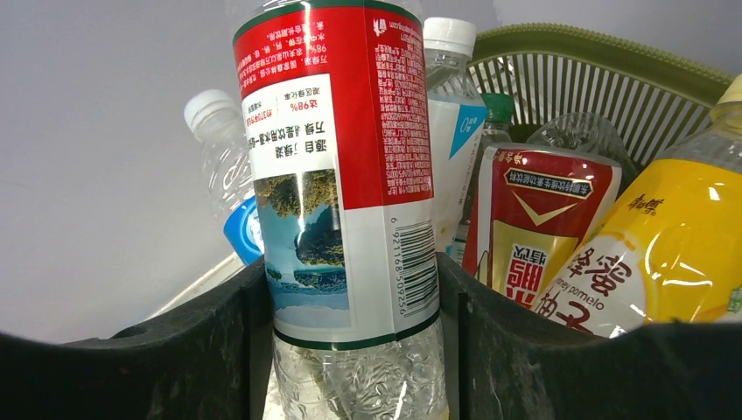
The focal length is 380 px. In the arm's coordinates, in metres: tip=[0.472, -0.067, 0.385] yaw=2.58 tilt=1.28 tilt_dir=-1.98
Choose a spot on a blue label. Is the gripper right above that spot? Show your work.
Blue label: at (472, 114)
Spot straight below the gripper: (356, 259)
Offset right in the image ≈ 0.044 m
Offset up in the image ≈ 0.084 m
Image right, in the arm's axes = (cos(yaw), sin(yaw)) = (cos(2.58), sin(2.58)) = (-0.846, 0.533)
Image up, in the arm's axes = (-sin(yaw), cos(yaw)) = (-0.533, -0.846)
Move = offset right × image right + offset up × image up = 0.044 × (-0.846, 0.533) + 0.084 × (-0.533, -0.846) = (-0.082, -0.048) m
New position = tip + move = (0.472, -0.067) + (-0.082, -0.048) = (0.390, -0.115) m
Length of the move = √((-0.082)² + (-0.048)²) = 0.095 m
Lined up (within 0.02 m)? 0.095 ≥ 0.02, so no
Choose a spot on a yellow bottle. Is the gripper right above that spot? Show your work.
Yellow bottle: at (653, 269)
Spot straight below the gripper: (356, 259)
Offset right in the image ≈ 0.101 m
Offset up in the image ≈ -0.008 m
Image right, in the arm's axes = (cos(yaw), sin(yaw)) = (cos(2.58), sin(2.58)) = (-0.846, 0.533)
Image up, in the arm's axes = (-sin(yaw), cos(yaw)) = (-0.533, -0.846)
Move = offset right × image right + offset up × image up = 0.101 × (-0.846, 0.533) + (-0.008) × (-0.533, -0.846) = (-0.081, 0.061) m
New position = tip + move = (0.472, -0.067) + (-0.081, 0.061) = (0.391, -0.006) m
Length of the move = √((-0.081)² + 0.061²) = 0.101 m
Lined up (within 0.02 m)? 0.101 ≥ 0.02, so no
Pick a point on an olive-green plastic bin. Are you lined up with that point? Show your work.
Olive-green plastic bin: at (568, 69)
Spot straight below the gripper: (356, 259)
Offset right in the image ≈ 0.098 m
Offset up in the image ≈ 0.124 m
Image right, in the arm's axes = (cos(yaw), sin(yaw)) = (cos(2.58), sin(2.58)) = (-0.846, 0.533)
Image up, in the arm's axes = (-sin(yaw), cos(yaw)) = (-0.533, -0.846)
Move = offset right × image right + offset up × image up = 0.098 × (-0.846, 0.533) + 0.124 × (-0.533, -0.846) = (-0.149, -0.053) m
New position = tip + move = (0.472, -0.067) + (-0.149, -0.053) = (0.323, -0.120) m
Length of the move = √((-0.149)² + (-0.053)²) = 0.158 m
Lined up (within 0.02 m)? 0.158 ≥ 0.02, so no
